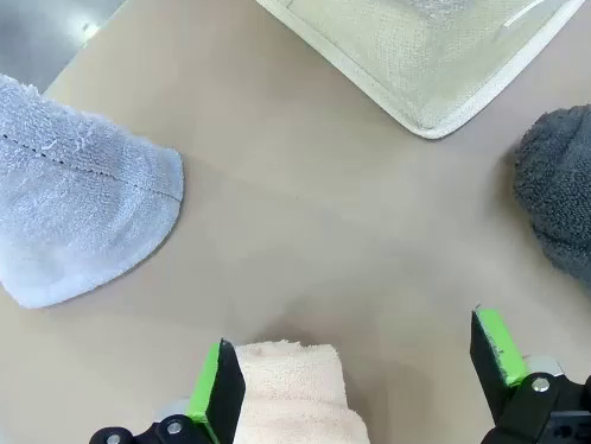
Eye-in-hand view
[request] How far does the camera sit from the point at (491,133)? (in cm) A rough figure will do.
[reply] Close to 23 cm.
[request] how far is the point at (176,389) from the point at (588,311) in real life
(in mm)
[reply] Roughly 269 mm.
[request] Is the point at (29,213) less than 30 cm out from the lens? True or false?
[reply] true
